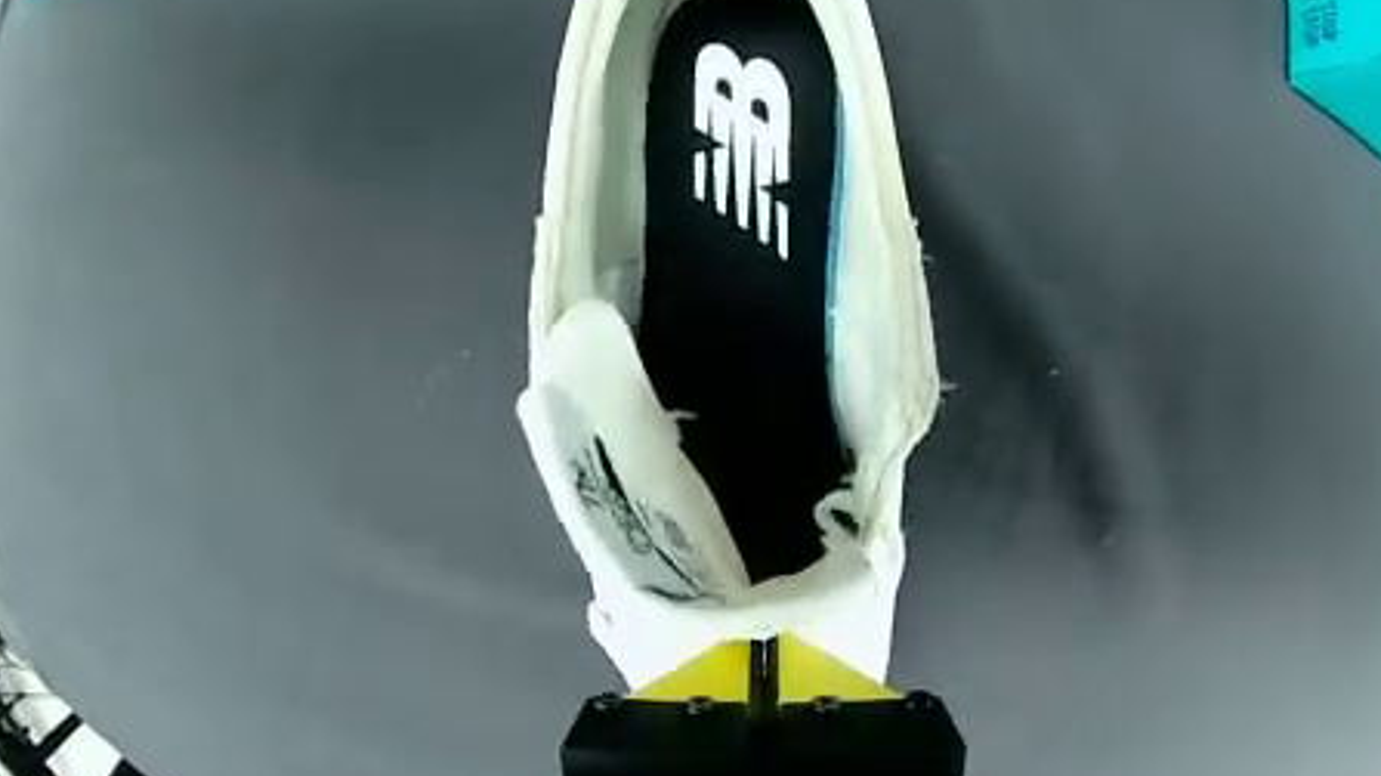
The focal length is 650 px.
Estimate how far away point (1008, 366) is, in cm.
22.7
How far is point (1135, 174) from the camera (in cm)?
21.1
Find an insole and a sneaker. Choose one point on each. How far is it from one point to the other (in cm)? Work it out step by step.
Insole: pixel (743, 78), depth ≈ 16.6 cm
Sneaker: pixel (730, 403), depth ≈ 19.6 cm
Difference across the image ≈ 9.1 cm
Depth difference = 19.6 - 16.6 = 3.0 cm
Distance = sqrt(difference across the image^2 + depth difference^2) = sqrt(9.1^2 + 3.0^2) = 9.6 cm
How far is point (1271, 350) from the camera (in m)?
0.228
